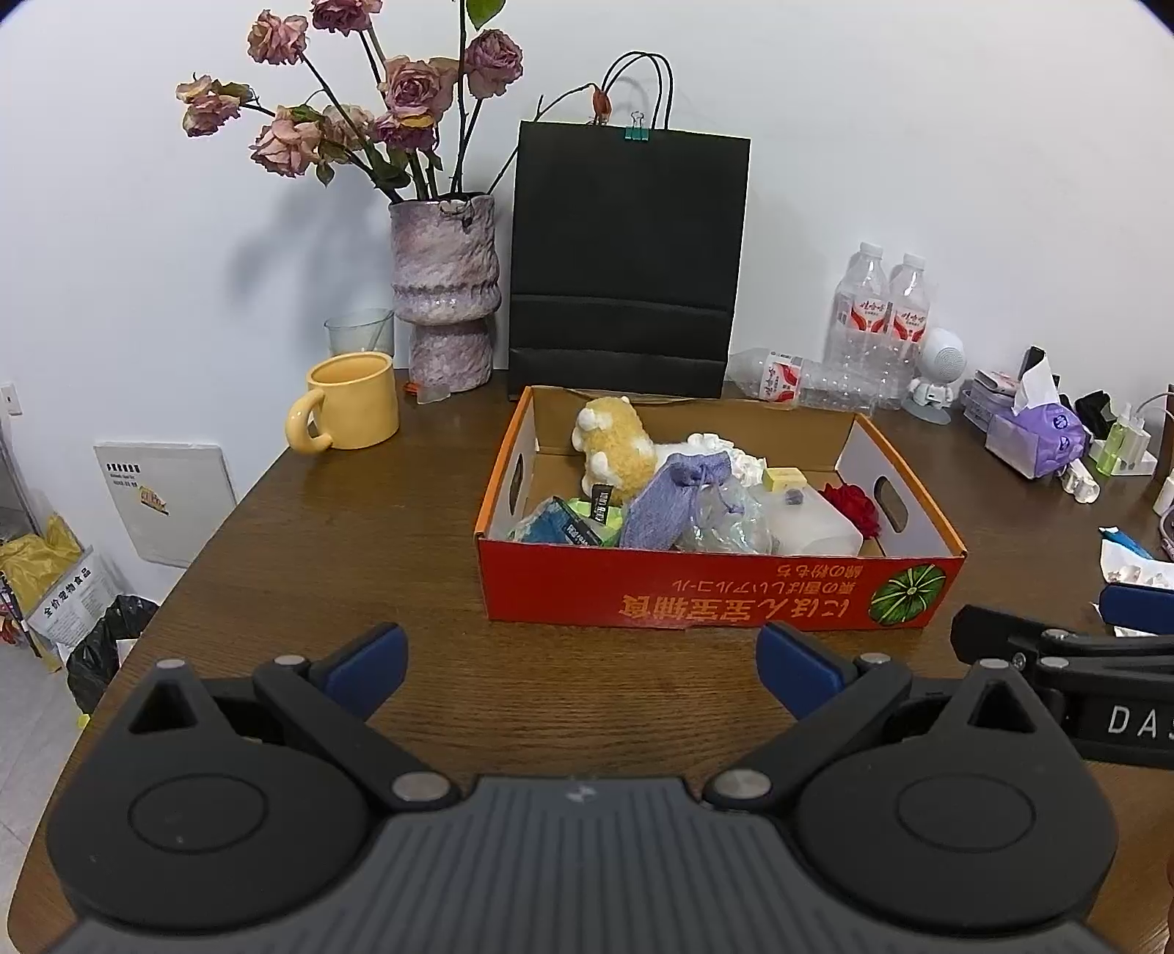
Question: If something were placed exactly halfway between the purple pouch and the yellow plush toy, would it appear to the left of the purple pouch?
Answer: Yes

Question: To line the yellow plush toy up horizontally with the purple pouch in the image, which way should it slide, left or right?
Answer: Right

